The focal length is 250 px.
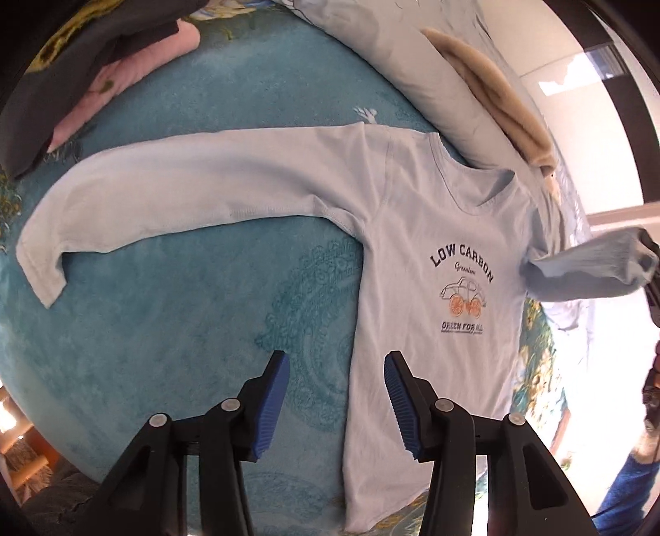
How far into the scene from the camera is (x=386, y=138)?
257 mm

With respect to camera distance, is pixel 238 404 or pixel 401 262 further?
pixel 401 262

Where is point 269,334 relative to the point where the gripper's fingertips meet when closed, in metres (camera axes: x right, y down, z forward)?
(-0.052, 0.001, 0.071)

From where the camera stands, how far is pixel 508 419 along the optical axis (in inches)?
2.52

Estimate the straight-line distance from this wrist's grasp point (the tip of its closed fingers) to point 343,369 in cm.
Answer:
10.4

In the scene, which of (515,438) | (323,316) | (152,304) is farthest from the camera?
(323,316)

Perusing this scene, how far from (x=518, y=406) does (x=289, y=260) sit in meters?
0.525

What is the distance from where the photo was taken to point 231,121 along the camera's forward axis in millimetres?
191

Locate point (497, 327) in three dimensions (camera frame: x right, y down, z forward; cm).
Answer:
(25.4, 5.9, 33.6)

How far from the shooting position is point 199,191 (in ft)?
0.583

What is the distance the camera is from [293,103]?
0.218 metres

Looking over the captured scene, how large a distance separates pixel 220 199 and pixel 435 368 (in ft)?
0.927

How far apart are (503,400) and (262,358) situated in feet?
1.342

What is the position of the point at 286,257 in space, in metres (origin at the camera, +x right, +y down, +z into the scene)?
(-0.040, -0.028, 0.212)

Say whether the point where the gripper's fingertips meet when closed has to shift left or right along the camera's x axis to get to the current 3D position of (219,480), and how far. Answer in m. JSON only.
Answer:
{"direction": "left", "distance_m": 0.028}

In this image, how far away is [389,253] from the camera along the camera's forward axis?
0.254 m

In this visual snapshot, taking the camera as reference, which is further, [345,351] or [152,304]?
[345,351]

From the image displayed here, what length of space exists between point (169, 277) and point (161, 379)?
0.270 feet

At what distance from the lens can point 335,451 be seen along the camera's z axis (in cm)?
21.5

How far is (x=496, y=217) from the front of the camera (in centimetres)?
33.4

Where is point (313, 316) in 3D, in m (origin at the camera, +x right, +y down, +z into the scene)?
(-0.017, 0.023, 0.219)

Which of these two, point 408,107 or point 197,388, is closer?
point 197,388

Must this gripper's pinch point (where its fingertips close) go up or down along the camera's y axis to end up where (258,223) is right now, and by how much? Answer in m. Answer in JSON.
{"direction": "up", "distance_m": 0.091}

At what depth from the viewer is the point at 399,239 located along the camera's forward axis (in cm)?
26.1

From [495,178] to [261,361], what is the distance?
1.348ft

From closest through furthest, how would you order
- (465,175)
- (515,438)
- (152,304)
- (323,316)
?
(515,438) < (152,304) < (323,316) < (465,175)

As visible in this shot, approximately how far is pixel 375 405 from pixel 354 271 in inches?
5.23
